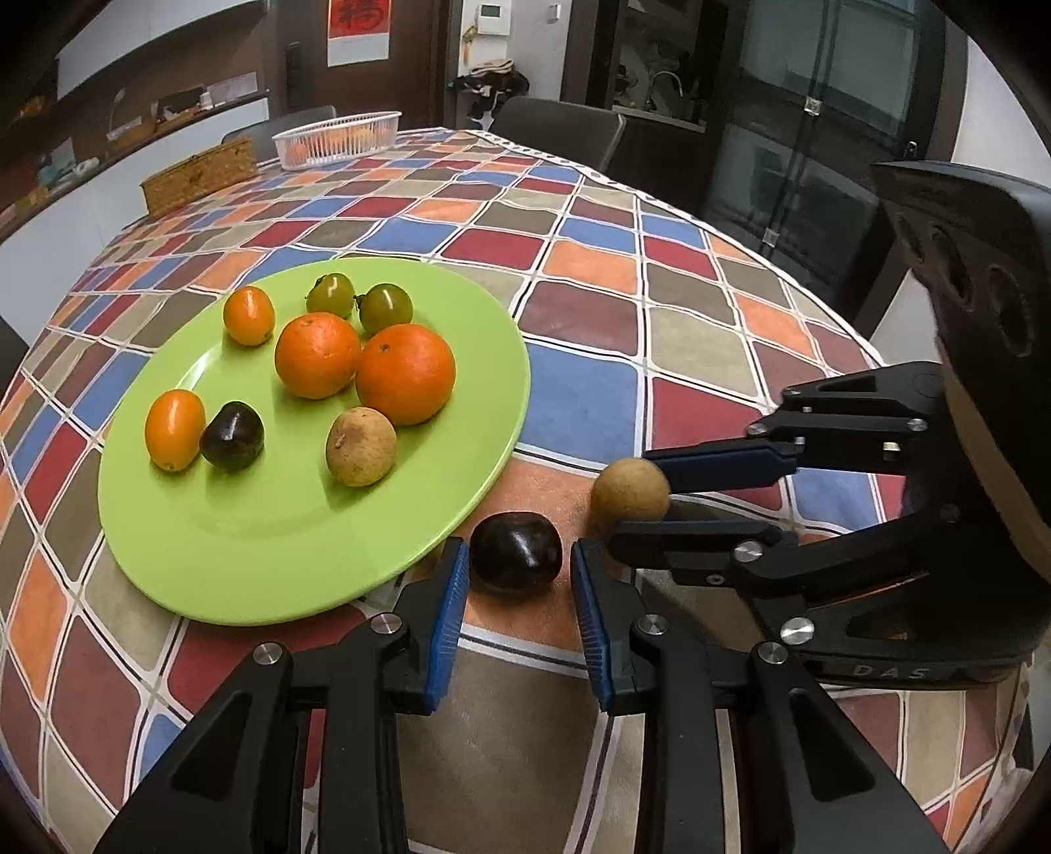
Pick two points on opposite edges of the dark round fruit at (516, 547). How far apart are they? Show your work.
Actual size: about 2.7 cm
Edge pixels: (516, 511), (516, 597)
Apparent size = 597 - 511 = 86 px
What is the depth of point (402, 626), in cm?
7.7
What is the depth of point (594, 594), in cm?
9.0
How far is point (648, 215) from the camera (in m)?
0.391
